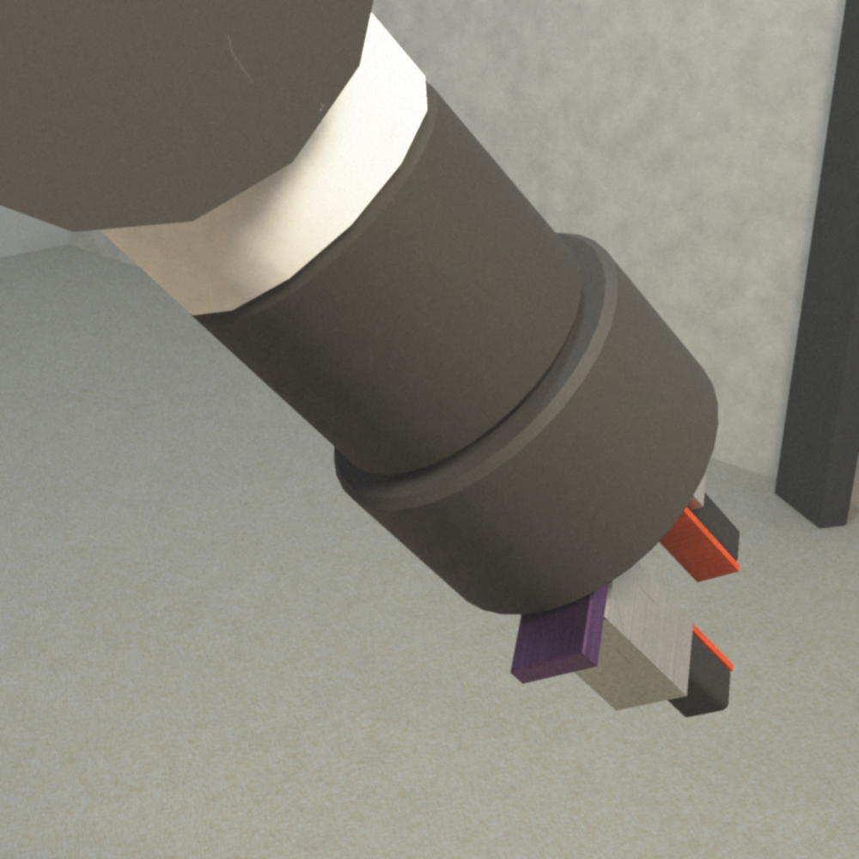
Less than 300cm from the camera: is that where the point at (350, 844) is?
yes

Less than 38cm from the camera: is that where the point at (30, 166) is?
yes

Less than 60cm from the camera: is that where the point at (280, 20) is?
yes

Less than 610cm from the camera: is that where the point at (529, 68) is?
yes

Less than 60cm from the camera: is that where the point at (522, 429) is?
yes

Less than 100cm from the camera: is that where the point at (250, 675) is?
no

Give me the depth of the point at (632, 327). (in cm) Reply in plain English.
Looking through the camera, the point at (632, 327) is about 29.8cm away.

